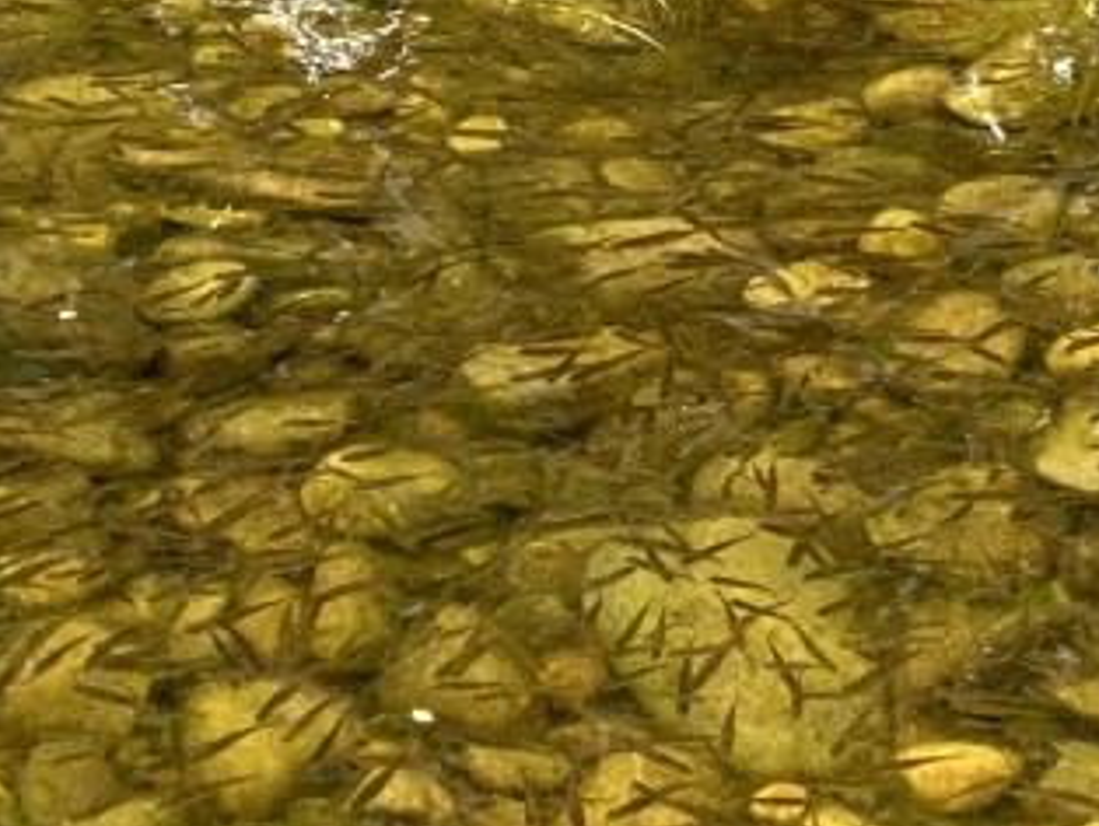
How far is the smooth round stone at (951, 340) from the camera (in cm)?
301.2
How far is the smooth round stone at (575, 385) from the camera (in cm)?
296.7
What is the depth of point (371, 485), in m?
2.83
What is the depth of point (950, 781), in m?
2.52
